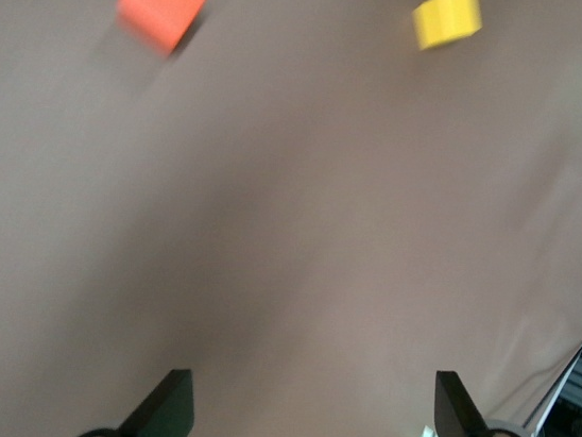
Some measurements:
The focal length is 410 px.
How much left-right adjustment before the fingers are lined up with the orange cube? (Unit: centimetres) Answer: Left by 14.2 centimeters.
What vertical offset, in the gripper frame, lies between the orange cube and the gripper's approach axis? (Unit: centimetres) Answer: Up by 23.2 centimeters.
Is the orange cube beyond where the jaws end up after a 30 centimeters advance along their pointing direction? Answer yes or no. Answer: No.
